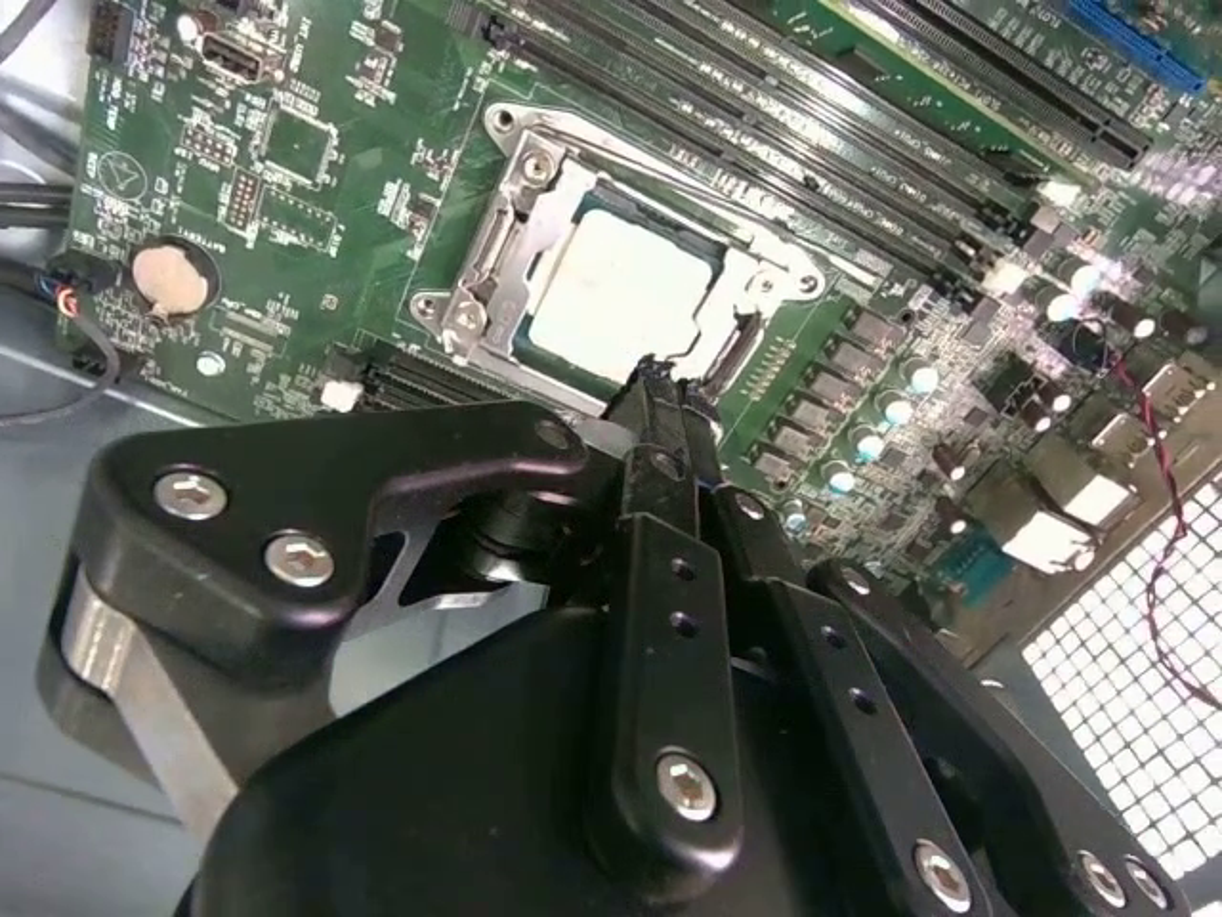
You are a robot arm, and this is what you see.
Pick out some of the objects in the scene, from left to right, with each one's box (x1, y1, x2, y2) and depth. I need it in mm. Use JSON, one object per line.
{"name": "red wire", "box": [55, 287, 80, 319], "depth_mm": 196}
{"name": "green motherboard", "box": [69, 0, 1222, 602], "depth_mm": 207}
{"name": "black RAM slot", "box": [500, 32, 943, 275], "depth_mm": 196}
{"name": "black RAM slot", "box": [542, 2, 962, 252], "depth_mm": 190}
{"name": "black RAM slot", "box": [624, 0, 989, 220], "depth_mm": 190}
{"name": "black RAM slot", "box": [628, 0, 1027, 212], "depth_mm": 191}
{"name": "black RAM slot", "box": [857, 0, 1151, 170], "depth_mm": 175}
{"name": "blue connector slot", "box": [932, 527, 1014, 608], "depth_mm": 258}
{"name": "white metal grille", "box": [1023, 480, 1222, 879], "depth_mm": 191}
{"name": "blue connector slot", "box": [1062, 0, 1207, 96], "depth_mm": 184}
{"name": "red wire", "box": [1111, 355, 1222, 711], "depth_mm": 192}

